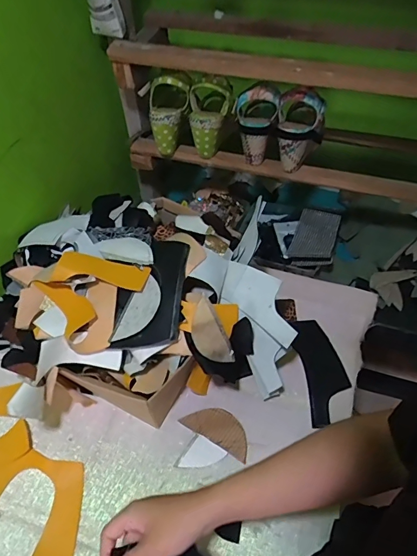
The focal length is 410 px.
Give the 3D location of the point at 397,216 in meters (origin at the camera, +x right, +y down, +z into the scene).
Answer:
(0.449, -0.147, 0.977)

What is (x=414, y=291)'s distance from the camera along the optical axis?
90.4cm

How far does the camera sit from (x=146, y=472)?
22.67 inches

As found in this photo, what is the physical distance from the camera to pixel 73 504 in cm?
54.8

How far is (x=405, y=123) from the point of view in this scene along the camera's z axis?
100.4cm

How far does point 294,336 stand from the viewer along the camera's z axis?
1.854ft

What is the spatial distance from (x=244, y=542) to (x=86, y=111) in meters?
0.819

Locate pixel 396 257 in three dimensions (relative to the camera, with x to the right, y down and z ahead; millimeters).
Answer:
(436, -48, 955)

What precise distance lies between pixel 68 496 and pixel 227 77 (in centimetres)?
72.8

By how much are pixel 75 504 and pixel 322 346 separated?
435mm

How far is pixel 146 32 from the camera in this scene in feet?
2.920

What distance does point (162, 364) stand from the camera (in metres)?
0.591

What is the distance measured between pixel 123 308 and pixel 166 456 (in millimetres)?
220

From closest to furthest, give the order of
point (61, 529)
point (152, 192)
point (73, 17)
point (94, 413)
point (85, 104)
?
1. point (61, 529)
2. point (94, 413)
3. point (73, 17)
4. point (85, 104)
5. point (152, 192)

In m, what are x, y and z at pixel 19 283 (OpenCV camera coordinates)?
(-0.324, 0.009, 0.705)

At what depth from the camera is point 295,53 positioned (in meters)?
0.841

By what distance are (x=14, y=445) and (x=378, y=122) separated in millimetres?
1024

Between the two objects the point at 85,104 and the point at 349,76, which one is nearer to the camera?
the point at 349,76

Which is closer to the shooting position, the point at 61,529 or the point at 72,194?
the point at 61,529

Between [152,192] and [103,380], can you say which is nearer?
[103,380]

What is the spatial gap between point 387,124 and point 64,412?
3.142 feet

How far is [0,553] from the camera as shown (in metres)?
0.518

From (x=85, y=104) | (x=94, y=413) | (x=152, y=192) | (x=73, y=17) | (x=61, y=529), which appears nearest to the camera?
(x=61, y=529)
